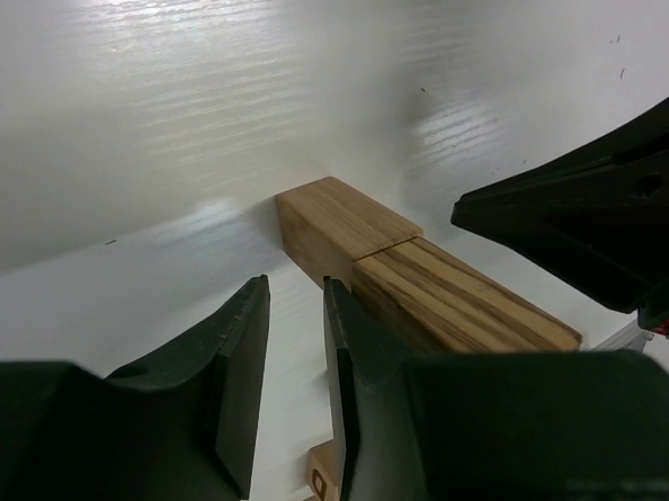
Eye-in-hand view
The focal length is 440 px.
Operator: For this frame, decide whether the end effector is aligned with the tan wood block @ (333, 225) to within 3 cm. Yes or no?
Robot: Yes.
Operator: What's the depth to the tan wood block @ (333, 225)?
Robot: Around 16.0 cm.
